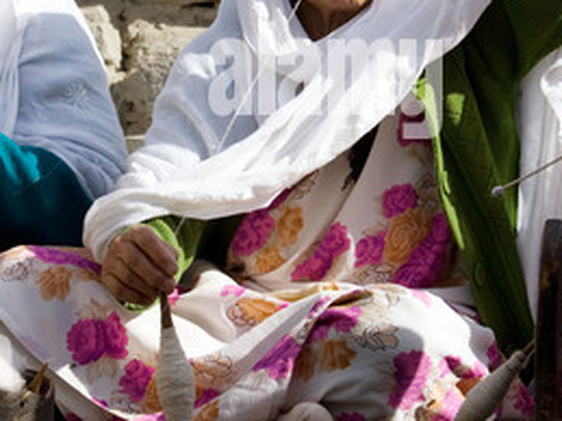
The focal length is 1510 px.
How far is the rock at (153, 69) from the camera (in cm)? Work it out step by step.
Opposite edges: (199, 12), (127, 135)
True size ≈ 39.2 cm
Size in the image = √((199 - 127)² + (135 - 12)²) = 143 px
Distance = focal length × true size / size in the image = 1510 × 39.2 / 143 = 413.9 cm
